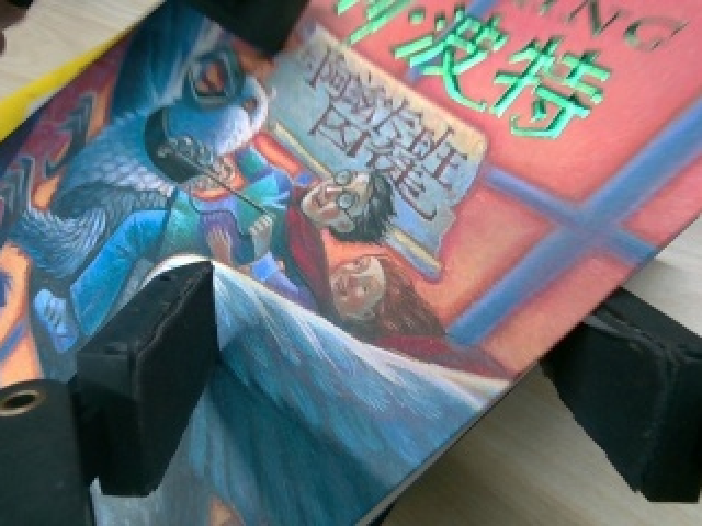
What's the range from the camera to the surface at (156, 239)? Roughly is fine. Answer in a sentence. The camera is 0.13 metres from the surface at (156, 239).
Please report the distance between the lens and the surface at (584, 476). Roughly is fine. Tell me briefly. Roughly 0.13 metres.
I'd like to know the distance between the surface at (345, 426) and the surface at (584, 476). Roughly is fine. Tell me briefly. Best guess: 0.07 metres.
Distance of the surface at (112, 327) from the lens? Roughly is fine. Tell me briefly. 0.07 metres from the camera.
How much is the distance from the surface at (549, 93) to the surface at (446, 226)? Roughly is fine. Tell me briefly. Approximately 0.04 metres.
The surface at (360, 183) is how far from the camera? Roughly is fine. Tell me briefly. Around 0.12 metres.
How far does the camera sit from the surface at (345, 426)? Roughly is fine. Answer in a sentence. It's 0.10 metres away.
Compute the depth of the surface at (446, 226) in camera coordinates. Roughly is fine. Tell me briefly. Somewhere near 0.11 metres.
